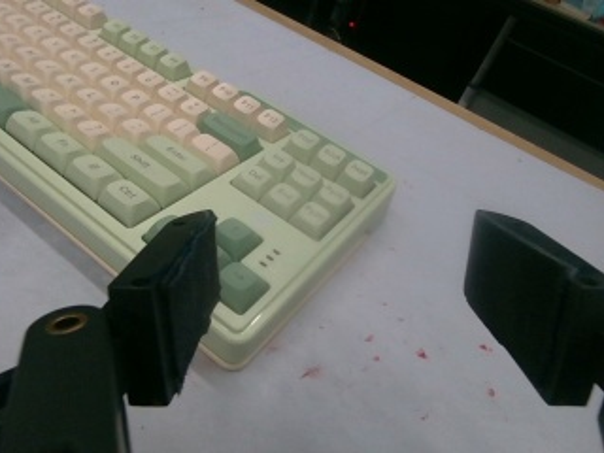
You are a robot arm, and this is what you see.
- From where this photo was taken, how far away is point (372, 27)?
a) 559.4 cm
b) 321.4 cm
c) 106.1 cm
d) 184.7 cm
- d
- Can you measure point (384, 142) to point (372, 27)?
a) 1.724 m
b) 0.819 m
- a
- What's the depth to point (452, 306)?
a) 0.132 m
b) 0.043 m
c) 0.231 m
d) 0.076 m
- c
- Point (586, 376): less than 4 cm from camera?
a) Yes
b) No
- b
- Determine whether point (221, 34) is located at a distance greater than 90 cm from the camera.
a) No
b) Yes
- a
